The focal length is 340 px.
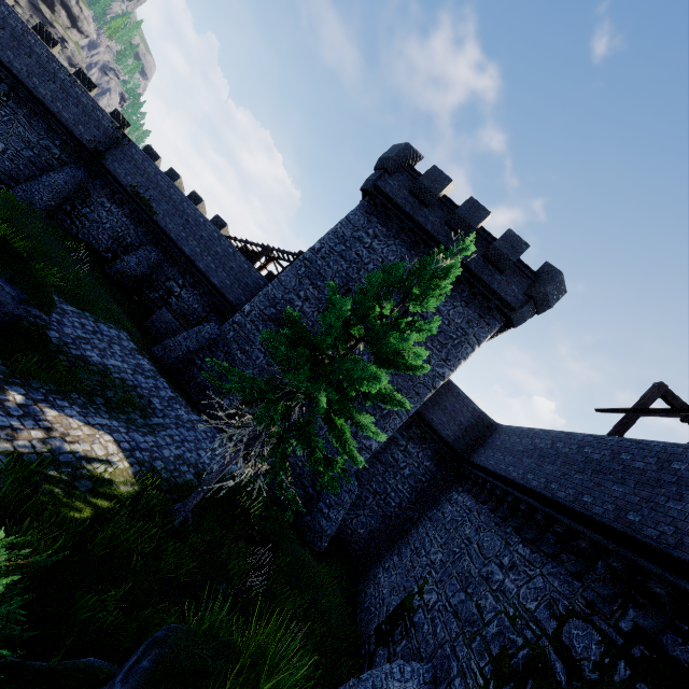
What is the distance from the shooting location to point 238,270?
21594 mm

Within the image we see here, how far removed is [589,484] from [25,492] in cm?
1227

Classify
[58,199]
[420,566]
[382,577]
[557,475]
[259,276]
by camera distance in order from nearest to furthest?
1. [557,475]
2. [420,566]
3. [382,577]
4. [259,276]
5. [58,199]

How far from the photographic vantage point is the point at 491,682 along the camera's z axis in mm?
7332

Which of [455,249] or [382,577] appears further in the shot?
[382,577]

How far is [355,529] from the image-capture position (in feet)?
60.2

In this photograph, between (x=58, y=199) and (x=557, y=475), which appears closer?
(x=557, y=475)

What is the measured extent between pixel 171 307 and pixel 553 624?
2279cm

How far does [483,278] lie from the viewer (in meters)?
17.0

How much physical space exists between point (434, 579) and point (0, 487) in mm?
12448

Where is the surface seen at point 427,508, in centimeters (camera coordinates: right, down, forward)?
(430, 845, 1773)

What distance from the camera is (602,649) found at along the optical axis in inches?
243

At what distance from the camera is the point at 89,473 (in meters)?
7.53

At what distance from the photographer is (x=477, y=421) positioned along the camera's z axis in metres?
18.6

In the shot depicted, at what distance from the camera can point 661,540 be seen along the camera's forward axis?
6.33m

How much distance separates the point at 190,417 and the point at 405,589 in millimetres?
10928

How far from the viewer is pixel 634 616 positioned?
19.6 feet

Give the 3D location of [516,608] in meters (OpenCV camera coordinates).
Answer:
(4.17, 6.41, 8.36)

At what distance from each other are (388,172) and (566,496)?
16.3 meters

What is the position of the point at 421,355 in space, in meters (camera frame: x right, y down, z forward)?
(1.79, 0.26, 8.02)

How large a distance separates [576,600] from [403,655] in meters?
5.74

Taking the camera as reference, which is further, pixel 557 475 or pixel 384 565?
pixel 384 565

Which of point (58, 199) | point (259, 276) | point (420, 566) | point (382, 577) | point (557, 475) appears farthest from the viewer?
point (58, 199)
